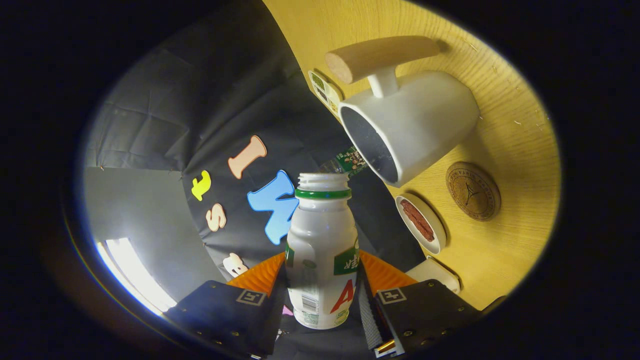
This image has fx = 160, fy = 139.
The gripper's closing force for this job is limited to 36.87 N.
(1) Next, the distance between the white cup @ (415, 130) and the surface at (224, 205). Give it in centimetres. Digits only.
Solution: 108.2
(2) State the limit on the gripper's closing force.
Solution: 36.87 N
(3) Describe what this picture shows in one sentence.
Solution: A gripper with orange fingers holds an open white bottle near a wooden surface with a white mug and a dark surface with colourful letters.
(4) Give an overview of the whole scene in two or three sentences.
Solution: A round, wide-angle view shows a white bottle with a green ring at its neck between two orange gripper fingers. On one side is a light wooden surface with a white wood-handled mug, a round brown disc and an oval dish holding something reddish. On the other side is a dark surface with colourful letter shapes, including a blue one.
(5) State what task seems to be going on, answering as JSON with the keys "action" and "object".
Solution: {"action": "grasping or holding", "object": "white bottle"}
